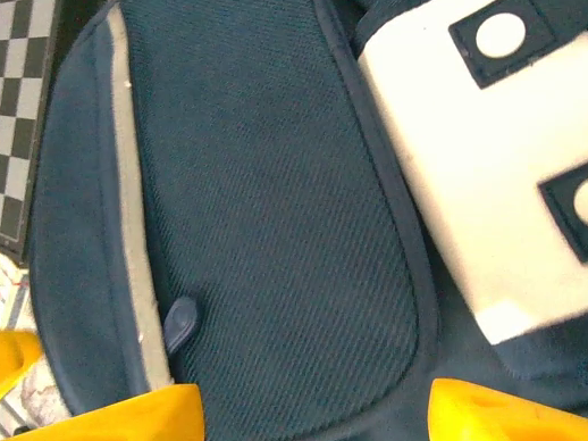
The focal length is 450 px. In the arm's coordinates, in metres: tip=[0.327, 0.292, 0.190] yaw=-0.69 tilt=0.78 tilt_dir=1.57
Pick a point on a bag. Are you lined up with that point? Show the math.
Bag: at (233, 243)
Spot straight below the gripper: (393, 372)
Error right in the image ≈ -0.061 m
Error up in the image ≈ 0.041 m
Image right, in the arm's axes = (cos(yaw), sin(yaw)) = (cos(-0.69), sin(-0.69)) = (0.771, -0.637)
Image up, in the arm's axes = (-sin(yaw), cos(yaw)) = (0.637, 0.771)
Move = error right × image right + error up × image up = -0.061 × (0.771, -0.637) + 0.041 × (0.637, 0.771) = (-0.021, 0.070) m
Goal = tip + move = (0.327, 0.292) + (-0.021, 0.070) = (0.306, 0.362) m
Distance to move = √((-0.021)² + 0.070²) = 0.073 m
Lined up (within 0.02 m)? 0.073 ≥ 0.02, so no
